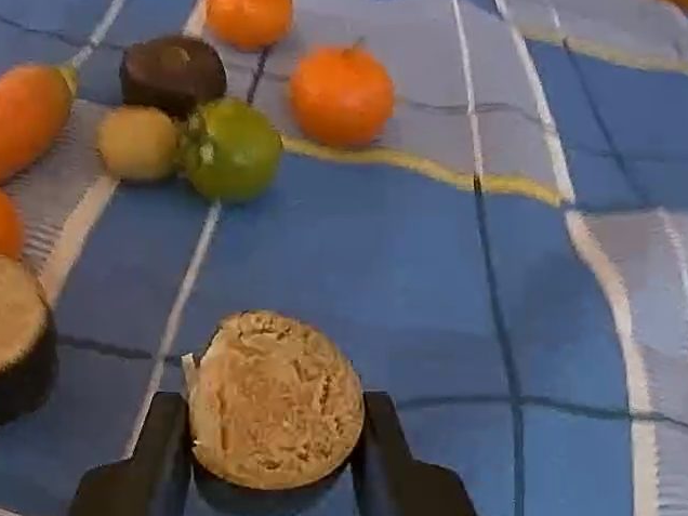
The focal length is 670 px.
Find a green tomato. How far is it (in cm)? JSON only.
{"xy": [232, 148], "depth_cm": 19.7}
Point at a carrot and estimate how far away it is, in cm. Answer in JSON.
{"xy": [3, 124], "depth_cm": 19.5}
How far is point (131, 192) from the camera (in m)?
0.21
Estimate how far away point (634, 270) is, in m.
0.20
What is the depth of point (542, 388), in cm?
16.3
